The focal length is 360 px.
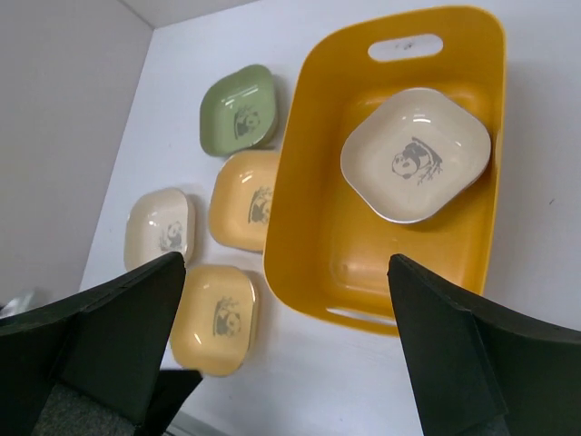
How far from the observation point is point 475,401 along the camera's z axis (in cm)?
7.6

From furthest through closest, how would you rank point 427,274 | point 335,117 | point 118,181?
point 118,181
point 335,117
point 427,274

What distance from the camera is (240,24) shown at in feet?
2.147

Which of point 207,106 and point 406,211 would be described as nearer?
point 406,211

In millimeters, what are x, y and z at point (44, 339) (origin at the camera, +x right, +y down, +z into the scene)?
(-49, 24, 68)

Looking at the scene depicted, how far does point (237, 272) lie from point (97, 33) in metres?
0.566

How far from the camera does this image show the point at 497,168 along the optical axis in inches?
11.48

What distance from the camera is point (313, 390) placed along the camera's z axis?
42.6 cm

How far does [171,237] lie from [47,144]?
28.7cm

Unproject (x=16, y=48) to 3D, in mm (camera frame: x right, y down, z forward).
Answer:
(-464, -275, 581)

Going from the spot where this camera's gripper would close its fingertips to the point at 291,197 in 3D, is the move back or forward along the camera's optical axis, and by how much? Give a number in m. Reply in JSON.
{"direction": "forward", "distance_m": 0.254}

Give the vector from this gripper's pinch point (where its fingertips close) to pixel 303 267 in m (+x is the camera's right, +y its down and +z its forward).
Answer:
(0.012, 0.042, 0.273)

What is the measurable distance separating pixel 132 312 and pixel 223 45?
26.06 inches

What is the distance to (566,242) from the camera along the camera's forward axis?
1.130ft

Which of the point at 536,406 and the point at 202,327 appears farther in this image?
the point at 202,327

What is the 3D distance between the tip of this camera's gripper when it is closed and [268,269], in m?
0.218

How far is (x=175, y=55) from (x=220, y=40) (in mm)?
118

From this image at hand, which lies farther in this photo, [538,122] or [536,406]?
[538,122]

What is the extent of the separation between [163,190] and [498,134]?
497 millimetres

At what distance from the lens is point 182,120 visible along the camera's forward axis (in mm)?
664

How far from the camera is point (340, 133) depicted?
0.480m

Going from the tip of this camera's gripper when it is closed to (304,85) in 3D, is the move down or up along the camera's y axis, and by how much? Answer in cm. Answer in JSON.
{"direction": "up", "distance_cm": 16.7}

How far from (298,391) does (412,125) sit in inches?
13.84

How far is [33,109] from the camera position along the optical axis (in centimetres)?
60.7

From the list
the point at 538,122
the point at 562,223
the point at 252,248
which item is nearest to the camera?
the point at 562,223

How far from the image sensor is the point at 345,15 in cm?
54.3

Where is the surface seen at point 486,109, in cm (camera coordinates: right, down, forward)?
(21.2, -12.0, 40.0)
